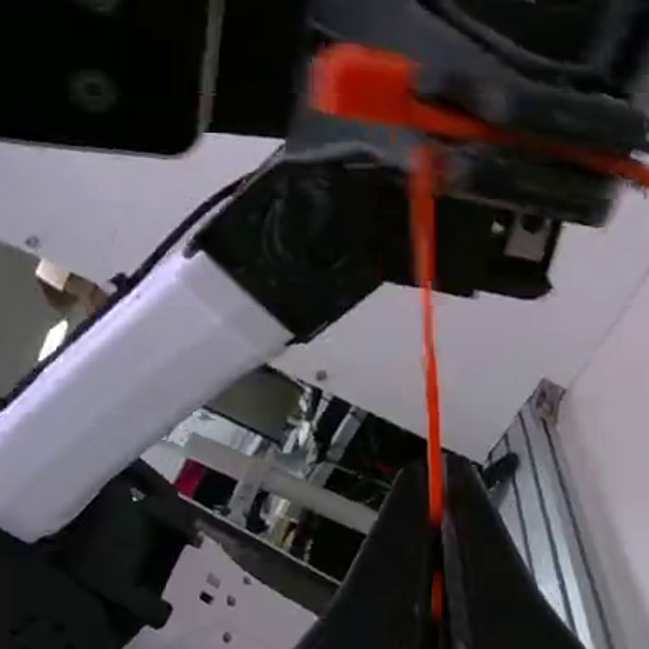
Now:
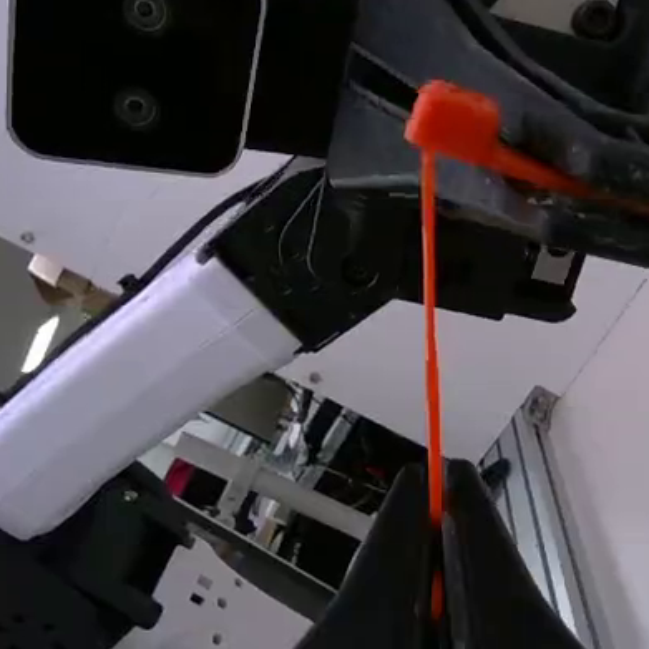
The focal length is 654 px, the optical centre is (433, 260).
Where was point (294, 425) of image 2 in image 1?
[303, 424]
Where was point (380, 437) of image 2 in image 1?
[389, 434]
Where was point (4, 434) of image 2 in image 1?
[4, 437]
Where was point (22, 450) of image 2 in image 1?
[29, 453]
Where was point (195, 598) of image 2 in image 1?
[204, 597]
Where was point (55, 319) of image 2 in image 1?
[63, 323]
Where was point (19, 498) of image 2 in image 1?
[27, 501]
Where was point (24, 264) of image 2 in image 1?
[31, 270]
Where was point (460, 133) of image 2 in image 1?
moved
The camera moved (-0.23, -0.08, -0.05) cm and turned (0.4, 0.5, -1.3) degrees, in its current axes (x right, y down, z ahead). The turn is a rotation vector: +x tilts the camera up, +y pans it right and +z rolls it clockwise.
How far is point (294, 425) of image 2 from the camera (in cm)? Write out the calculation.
Same point in image 1: (303, 424)
Lens distortion: small
With the camera's turn undone = (303, 424) rotated by (-0.4, -0.5, 1.3) degrees = (293, 426)
Shift in x = 293 − 294 = -1 px, too small to triangulate
Depth by eye ≈ 195.0 cm
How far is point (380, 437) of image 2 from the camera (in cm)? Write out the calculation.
Same point in image 1: (389, 434)
Lens distortion: small
With the camera's turn undone = (389, 434) rotated by (-0.4, -0.5, 1.3) degrees = (379, 438)
Shift in x = 379 − 380 = -1 px, too small to triangulate
Depth by eye ≈ 198.5 cm
